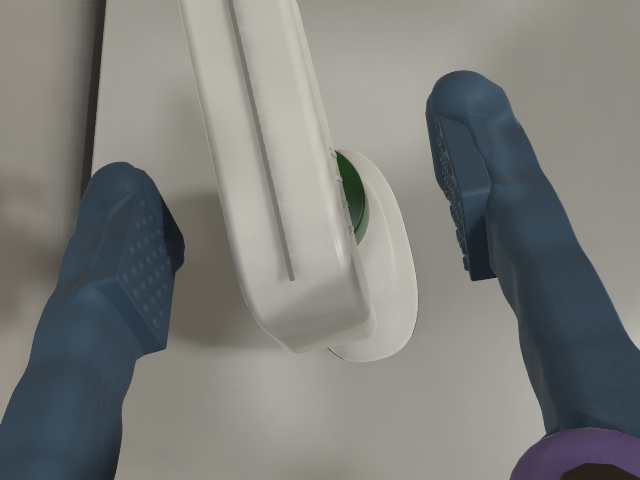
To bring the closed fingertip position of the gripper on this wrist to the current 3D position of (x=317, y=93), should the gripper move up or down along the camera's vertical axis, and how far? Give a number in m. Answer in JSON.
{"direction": "up", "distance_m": 0.018}

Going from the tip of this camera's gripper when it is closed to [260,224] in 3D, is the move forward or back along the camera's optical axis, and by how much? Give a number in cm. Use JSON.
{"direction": "back", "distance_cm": 2.2}

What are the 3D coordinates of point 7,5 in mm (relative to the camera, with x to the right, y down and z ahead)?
(-194, -146, 353)

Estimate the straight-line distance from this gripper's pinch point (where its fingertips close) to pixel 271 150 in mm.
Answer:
22

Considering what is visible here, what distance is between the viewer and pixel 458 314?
363 millimetres

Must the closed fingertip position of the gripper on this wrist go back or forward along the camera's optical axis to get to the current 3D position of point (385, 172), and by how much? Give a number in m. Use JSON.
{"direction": "forward", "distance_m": 0.248}

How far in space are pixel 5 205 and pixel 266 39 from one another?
11.85 inches

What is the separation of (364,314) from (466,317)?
0.254 metres

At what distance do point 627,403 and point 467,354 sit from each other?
307 mm

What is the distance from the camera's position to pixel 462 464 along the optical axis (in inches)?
13.79

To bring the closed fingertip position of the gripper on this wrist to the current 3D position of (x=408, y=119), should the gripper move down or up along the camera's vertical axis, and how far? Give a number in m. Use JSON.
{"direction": "up", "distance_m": 0.067}

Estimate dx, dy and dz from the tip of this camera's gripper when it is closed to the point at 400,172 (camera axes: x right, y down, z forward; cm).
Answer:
(6.0, -3.0, 24.6)

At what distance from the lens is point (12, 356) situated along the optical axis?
361mm

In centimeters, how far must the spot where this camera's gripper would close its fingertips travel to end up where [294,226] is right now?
2.6

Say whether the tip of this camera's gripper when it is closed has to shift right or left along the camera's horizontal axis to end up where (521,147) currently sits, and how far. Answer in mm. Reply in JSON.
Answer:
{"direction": "right", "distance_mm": 42}

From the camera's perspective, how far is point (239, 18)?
0.384ft

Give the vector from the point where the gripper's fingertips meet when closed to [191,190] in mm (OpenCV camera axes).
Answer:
(-85, -20, 268)

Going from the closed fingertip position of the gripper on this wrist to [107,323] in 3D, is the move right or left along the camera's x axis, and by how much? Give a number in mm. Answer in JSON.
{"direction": "left", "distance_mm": 33}

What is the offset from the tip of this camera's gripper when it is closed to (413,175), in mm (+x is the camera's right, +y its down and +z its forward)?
(68, -28, 245)

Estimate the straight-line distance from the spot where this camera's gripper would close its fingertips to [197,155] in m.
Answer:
0.286
